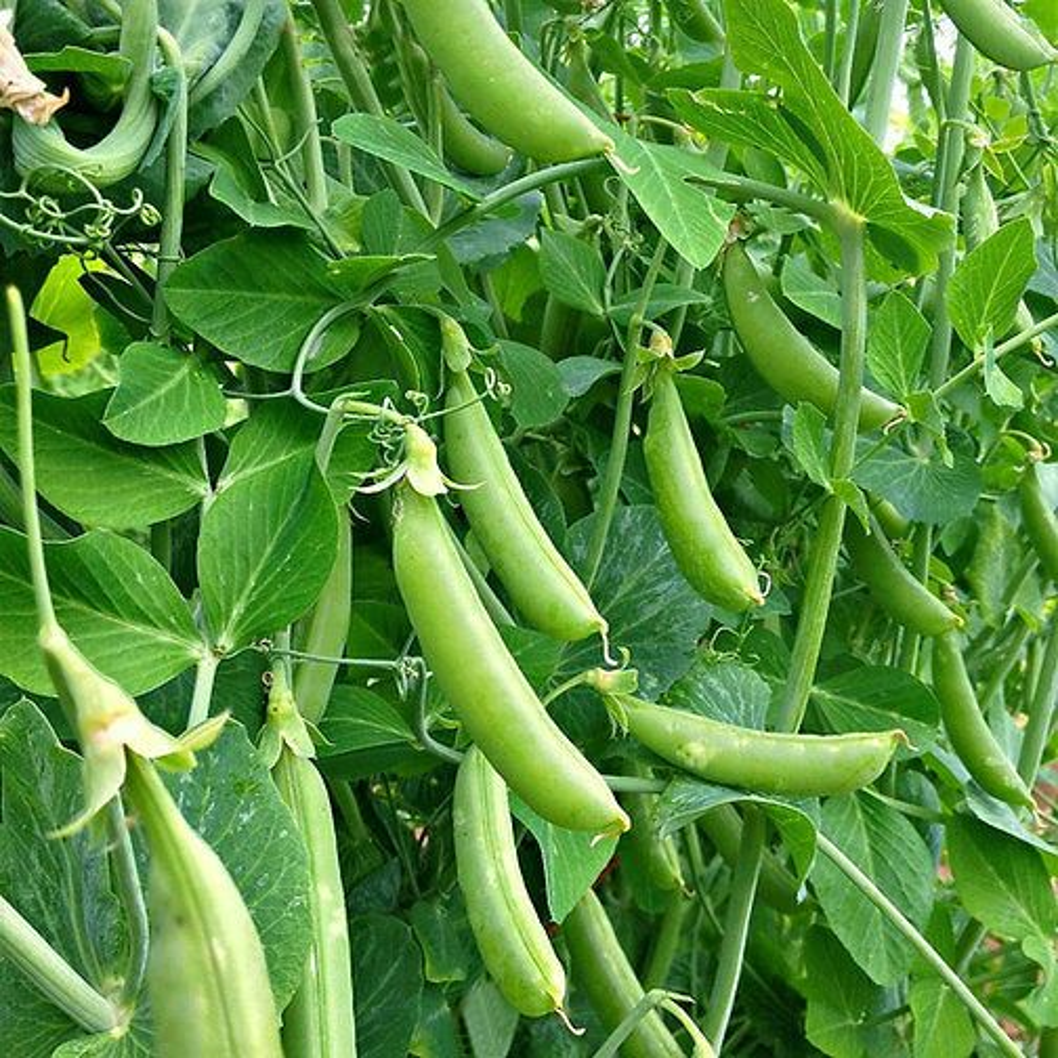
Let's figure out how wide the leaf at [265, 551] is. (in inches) I'd estimate 1.1 inches.
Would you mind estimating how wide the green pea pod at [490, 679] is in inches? Roughly 0.6 inches.
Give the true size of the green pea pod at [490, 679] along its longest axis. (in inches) About 2.9 inches, I think.
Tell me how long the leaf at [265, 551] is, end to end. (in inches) About 1.7 inches.
